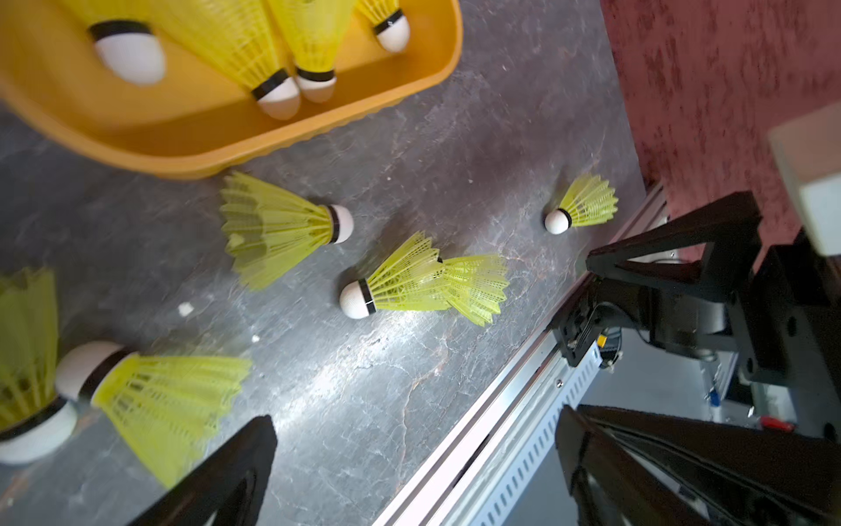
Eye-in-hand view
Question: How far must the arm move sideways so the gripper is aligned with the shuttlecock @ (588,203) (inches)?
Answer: Right 8.2 in.

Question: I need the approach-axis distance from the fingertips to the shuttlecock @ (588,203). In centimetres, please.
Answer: 28.4 cm.

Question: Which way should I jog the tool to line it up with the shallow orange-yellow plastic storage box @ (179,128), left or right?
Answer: Left.

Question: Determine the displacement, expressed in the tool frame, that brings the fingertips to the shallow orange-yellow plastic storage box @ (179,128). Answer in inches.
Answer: Left 5.6 in / up 2.9 in / forward 5.2 in.

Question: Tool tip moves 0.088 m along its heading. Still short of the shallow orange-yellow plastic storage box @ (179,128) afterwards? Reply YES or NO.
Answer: YES.

